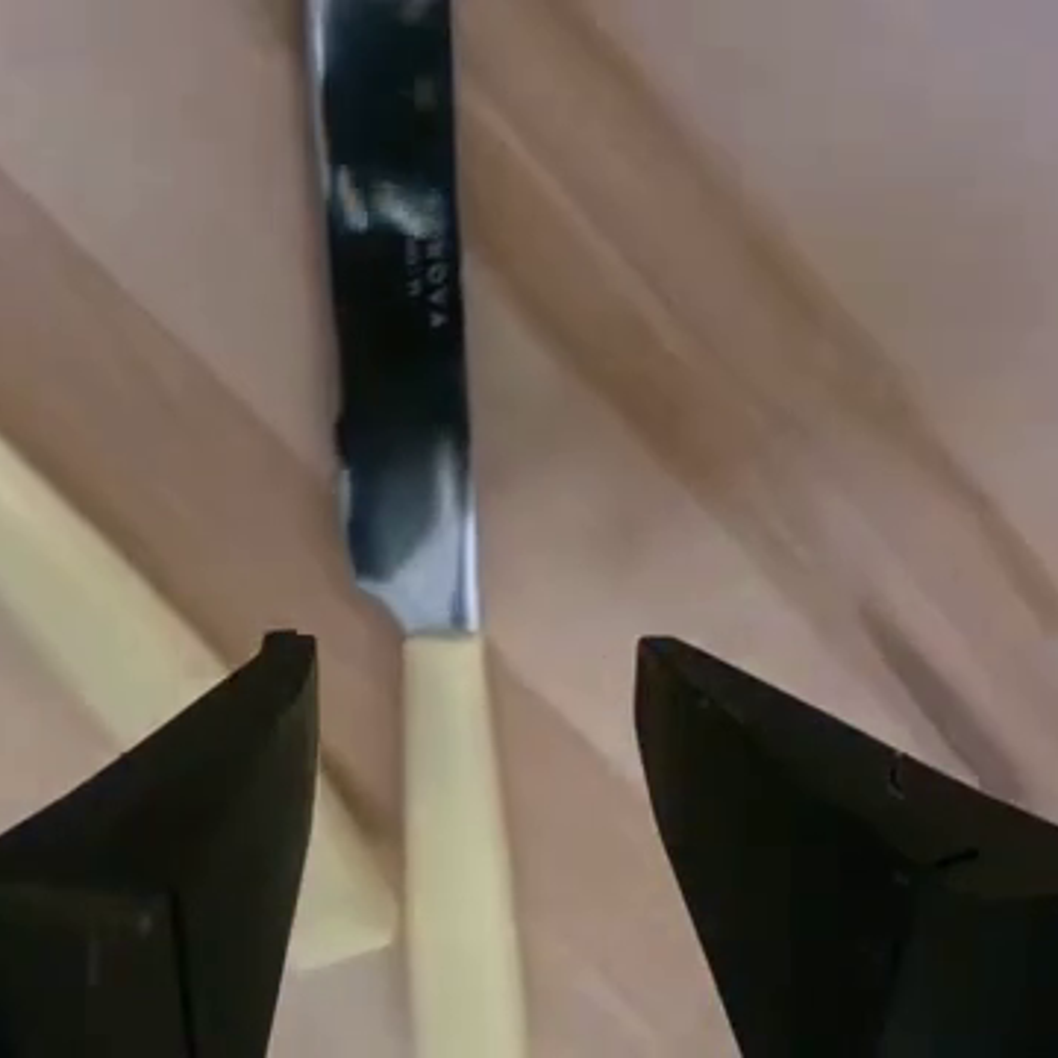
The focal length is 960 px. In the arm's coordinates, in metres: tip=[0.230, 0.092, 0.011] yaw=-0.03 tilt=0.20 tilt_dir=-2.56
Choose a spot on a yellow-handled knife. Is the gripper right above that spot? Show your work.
Yellow-handled knife: at (421, 615)
Spot straight below the gripper: (511, 598)
Offset right in the image: about -0.012 m
Offset up in the image: about -0.001 m
Image right, in the arm's axes = (cos(yaw), sin(yaw)) = (cos(-0.03), sin(-0.03)) = (1.000, -0.030)
Image up, in the arm's axes = (-sin(yaw), cos(yaw)) = (0.030, 1.000)
Move = offset right * image right + offset up * image up = -0.012 * (1.000, -0.030) + (-0.001) * (0.030, 1.000) = (-0.012, -0.001) m
New position = tip + move = (0.230, 0.092) + (-0.012, -0.001) = (0.218, 0.091) m
Distance to move = sqrt((-0.012)^2 + (-0.001)^2) = 0.012 m
Lined up (within 0.02 m)? 0.012 < 0.02, so yes
